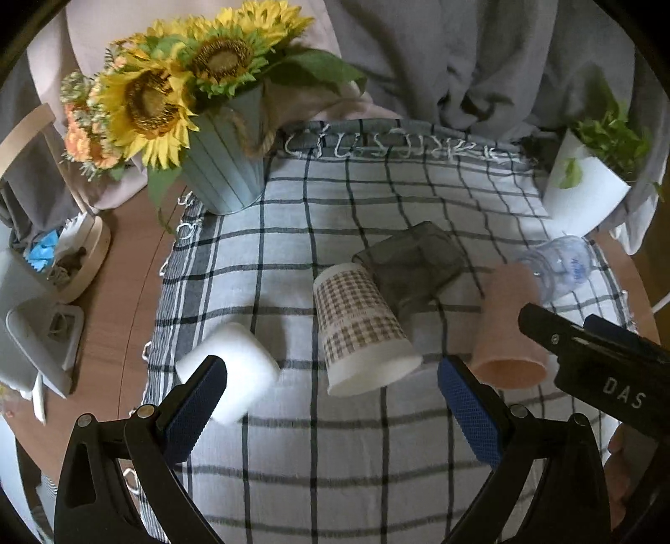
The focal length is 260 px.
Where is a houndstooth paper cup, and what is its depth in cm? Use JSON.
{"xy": [368, 352], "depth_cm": 15.6}
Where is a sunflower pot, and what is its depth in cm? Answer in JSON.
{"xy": [226, 180], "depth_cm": 26.9}
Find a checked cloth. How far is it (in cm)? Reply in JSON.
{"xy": [377, 467], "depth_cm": 17.1}
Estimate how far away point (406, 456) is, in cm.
17.5
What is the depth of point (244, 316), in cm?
24.4
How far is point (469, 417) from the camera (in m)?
0.07
